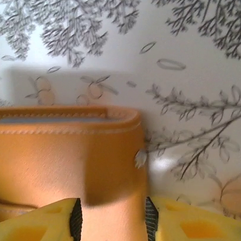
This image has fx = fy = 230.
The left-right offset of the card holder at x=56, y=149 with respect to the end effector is 2.2 cm to the left.
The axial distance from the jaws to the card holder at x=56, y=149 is 0.8 cm.
